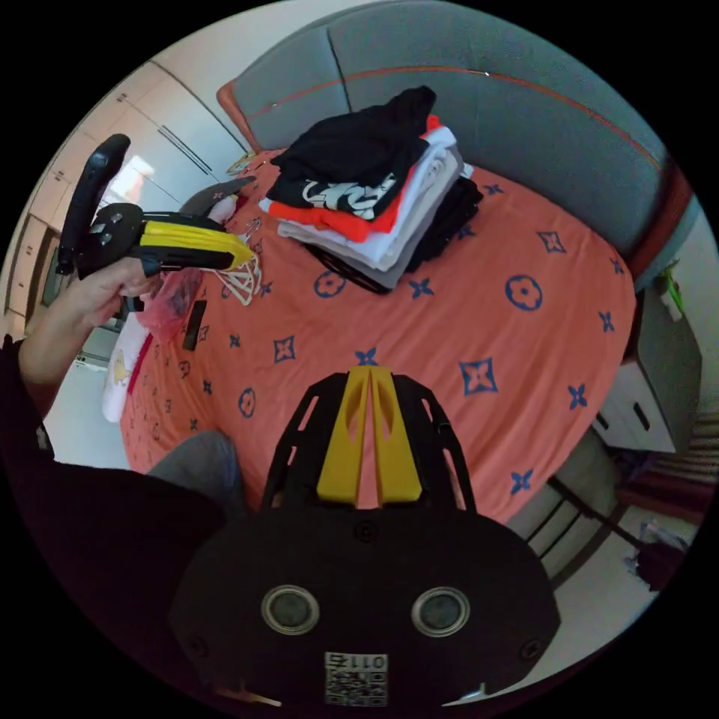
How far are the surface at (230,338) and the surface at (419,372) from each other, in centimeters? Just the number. 52.2
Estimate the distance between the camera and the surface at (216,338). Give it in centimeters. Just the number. 56.1
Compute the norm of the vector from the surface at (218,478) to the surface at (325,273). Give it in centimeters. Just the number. 54.3
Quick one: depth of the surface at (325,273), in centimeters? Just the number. 46.1
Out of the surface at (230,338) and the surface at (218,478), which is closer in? surface at (218,478)
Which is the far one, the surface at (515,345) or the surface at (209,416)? surface at (209,416)
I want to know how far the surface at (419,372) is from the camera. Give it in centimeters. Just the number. 35.5
